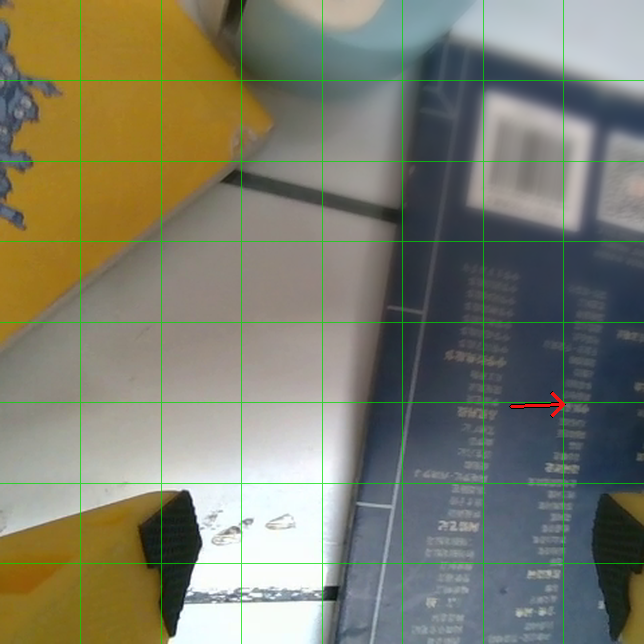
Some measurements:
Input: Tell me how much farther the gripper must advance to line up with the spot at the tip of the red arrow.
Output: 6.0 centimetres.
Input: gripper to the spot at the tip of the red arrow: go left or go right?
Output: Right.
